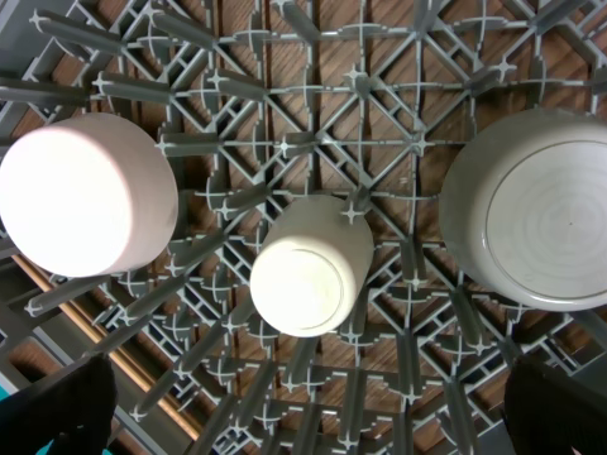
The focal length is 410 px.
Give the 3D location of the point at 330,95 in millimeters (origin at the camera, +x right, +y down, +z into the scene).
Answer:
(20, -96, 296)

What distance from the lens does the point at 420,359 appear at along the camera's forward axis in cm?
32.5

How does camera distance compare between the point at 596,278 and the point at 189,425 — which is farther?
the point at 189,425

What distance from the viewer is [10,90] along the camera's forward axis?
0.256m

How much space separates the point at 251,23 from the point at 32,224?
19.9 cm

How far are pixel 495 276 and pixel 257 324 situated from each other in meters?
0.193

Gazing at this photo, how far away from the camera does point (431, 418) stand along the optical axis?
336 mm

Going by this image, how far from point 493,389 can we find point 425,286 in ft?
0.339

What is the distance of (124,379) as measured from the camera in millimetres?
355

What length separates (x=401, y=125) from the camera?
0.286m

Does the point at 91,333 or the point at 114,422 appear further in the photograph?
the point at 91,333

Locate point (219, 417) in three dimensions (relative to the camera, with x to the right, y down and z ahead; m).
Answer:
(-0.070, 0.158, 0.341)

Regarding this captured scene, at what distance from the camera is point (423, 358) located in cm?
32.4

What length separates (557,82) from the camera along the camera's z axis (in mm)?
260

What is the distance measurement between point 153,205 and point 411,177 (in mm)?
179

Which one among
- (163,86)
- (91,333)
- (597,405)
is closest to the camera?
(597,405)

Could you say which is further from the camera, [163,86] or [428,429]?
[428,429]

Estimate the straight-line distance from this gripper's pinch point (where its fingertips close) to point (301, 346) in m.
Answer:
0.207

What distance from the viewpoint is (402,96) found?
11.17 inches

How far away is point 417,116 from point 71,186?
0.758 feet

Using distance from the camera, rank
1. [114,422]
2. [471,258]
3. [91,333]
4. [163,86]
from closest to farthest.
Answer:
[471,258], [163,86], [114,422], [91,333]

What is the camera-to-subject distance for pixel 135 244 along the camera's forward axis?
271 millimetres

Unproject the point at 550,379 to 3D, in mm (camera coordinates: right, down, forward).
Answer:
(48, 30, 79)

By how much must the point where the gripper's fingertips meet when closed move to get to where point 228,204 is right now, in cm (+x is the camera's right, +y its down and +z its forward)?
(-4.5, -4.8, 14.8)

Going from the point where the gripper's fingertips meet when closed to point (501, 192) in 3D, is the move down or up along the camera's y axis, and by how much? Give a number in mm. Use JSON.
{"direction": "up", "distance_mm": 52}

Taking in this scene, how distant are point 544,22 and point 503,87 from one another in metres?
0.043

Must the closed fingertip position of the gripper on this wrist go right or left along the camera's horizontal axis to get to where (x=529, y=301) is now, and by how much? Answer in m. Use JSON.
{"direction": "right", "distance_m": 0.121}
